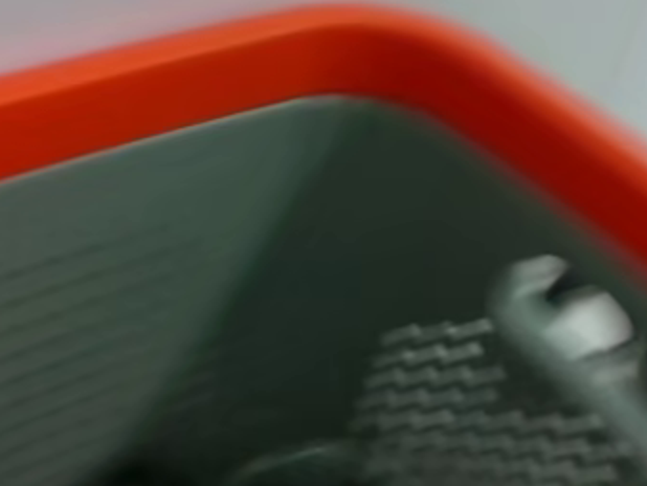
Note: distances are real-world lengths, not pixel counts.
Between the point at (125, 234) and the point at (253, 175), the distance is 3.9 centimeters.
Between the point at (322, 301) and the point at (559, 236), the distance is 8.8 centimeters.
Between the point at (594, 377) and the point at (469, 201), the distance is 5.8 centimeters.
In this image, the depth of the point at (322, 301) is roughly 35.8 centimeters.
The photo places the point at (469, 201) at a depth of 31.4 centimeters.
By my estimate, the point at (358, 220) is 33.6 centimeters from the camera.
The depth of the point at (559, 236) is 29.7 centimeters.
